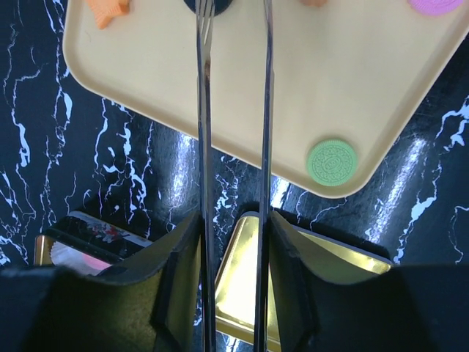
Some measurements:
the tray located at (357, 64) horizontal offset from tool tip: 0.10 m to the right.
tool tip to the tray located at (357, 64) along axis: 0.14 m.
